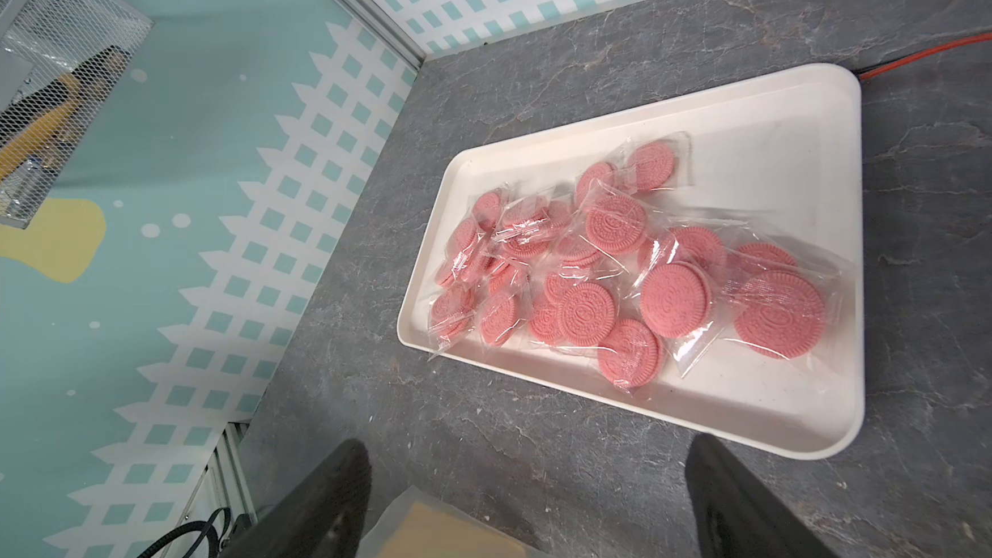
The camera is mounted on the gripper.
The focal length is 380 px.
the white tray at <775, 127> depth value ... 272 mm
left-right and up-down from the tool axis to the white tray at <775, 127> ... Right: 179 mm; up: 41 mm
